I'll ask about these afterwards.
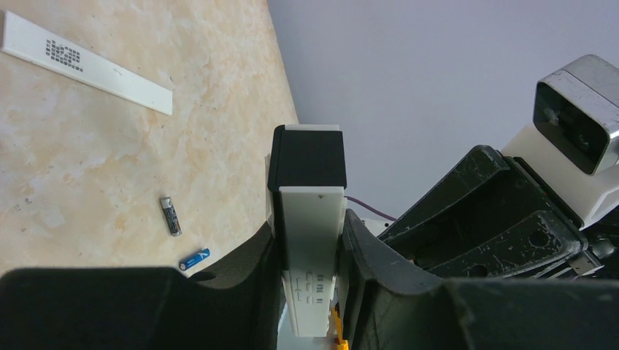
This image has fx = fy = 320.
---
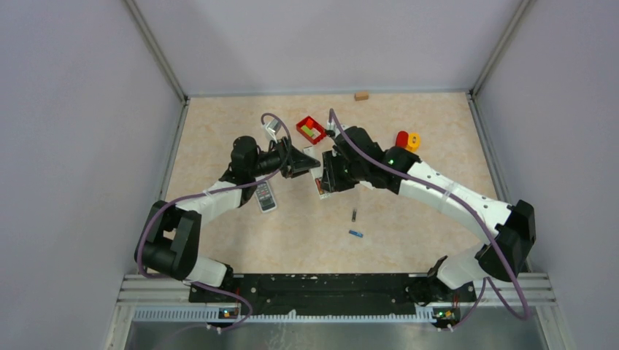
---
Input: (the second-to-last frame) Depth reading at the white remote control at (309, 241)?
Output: 4.4 in.
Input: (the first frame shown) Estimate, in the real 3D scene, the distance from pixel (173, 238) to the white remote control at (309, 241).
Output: 10.8 in.
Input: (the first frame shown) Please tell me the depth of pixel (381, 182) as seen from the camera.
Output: 33.9 in.
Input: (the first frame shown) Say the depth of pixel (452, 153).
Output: 30.5 in.
